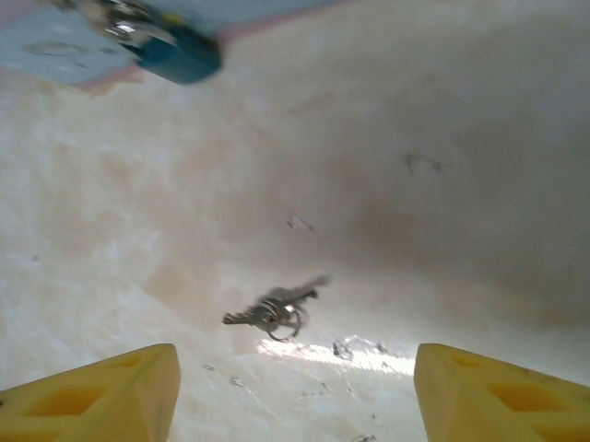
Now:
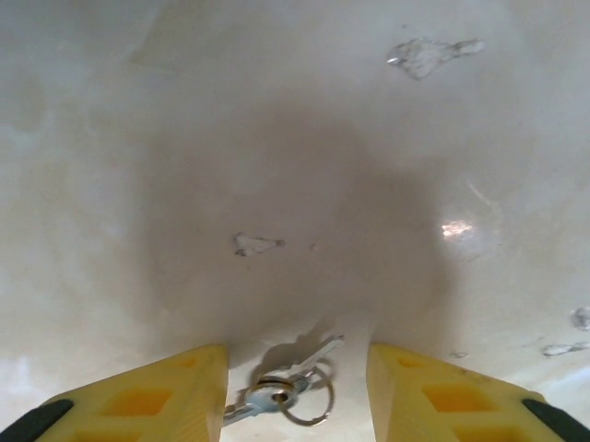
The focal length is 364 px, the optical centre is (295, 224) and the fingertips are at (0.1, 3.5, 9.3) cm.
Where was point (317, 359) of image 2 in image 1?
[298, 305]
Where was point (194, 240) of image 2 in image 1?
[271, 207]
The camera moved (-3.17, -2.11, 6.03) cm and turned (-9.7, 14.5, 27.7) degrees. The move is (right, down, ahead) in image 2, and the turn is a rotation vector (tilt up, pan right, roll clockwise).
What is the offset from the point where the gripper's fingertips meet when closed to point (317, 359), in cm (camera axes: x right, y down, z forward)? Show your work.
In image 1: (298, 305)
Lens distortion: small
With the camera's turn undone = (298, 305) rotated by (9.7, -14.5, -27.7) degrees = (232, 256)
Disparity in y = 256 - 359 = -103 px
Pixels from centre = 256 - 224 = 32 px
Depth = (focal length * move down - pixels from centre * move ahead) / disparity = (364 * (-2.11) - 32 * 6.03) / (-103) = (-768.04 - 192.96) / (-103) = -961 / (-103) = 9.3 cm
Right of the camera = (x - centre x) * depth / focal length = (317 - 295) * 9.3 / 364 = 0.6 cm
Down from the camera = (y - centre y) * depth / focal length = (359 - 224) * 9.3 / 364 = 3.4 cm
Offset = (right, down, depth) - fingertips = (0.6, 3.4, 9.3) - (0.1, 3.5, 9.3) = (0.5, -0.1, 0.0) cm
Between the fingers? yes
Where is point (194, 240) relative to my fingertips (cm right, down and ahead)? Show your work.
In image 1: (271, 207)
Lens distortion: small
With the camera's turn undone = (271, 207) rotated by (9.7, -14.5, -27.7) degrees = (156, 181)
Disparity in y = 181 - 240 = -59 px
Pixels from centre = 181 - 224 = -43 px
Depth = (focal length * move down - pixels from centre * move ahead) / disparity = (364 * (-2.11) - (-43) * 6.03) / (-59) = (-768.04 - (-259.29)) / (-59) = -508.75 / (-59) = 8.6 cm
Right of the camera = (x - centre x) * depth / focal length = (194 - 295) * 8.6 / 364 = -2.4 cm
Down from the camera = (y - centre y) * depth / focal length = (240 - 224) * 8.6 / 364 = 0.4 cm
Offset = (right, down, depth) - fingertips = (-2.4, 0.4, 8.6) - (0.1, 3.5, 9.3) = (-2.5, -3.1, -0.7) cm
Between the fingers? no
